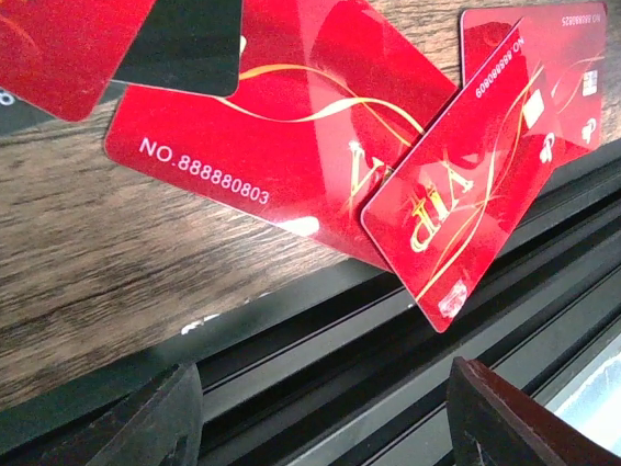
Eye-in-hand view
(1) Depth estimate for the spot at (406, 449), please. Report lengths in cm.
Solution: 13.1
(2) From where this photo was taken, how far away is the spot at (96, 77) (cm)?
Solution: 6.8
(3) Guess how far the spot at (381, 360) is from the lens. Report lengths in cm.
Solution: 13.2
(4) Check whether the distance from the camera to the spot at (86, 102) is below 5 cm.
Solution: nope
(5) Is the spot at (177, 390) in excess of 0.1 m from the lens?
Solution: nope
